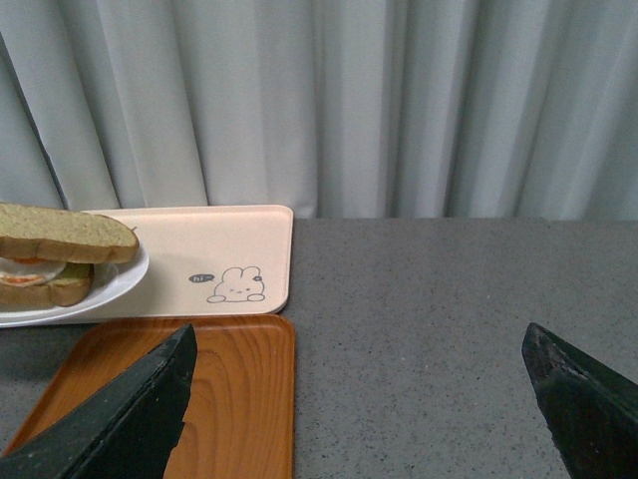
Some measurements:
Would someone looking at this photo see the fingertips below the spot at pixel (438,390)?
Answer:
No.
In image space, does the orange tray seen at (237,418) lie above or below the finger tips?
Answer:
Below.
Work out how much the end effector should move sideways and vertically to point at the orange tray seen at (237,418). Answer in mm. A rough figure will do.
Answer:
78 mm to the left, then 225 mm down.
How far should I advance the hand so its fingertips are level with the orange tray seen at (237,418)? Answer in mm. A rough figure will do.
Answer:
Around 139 mm.
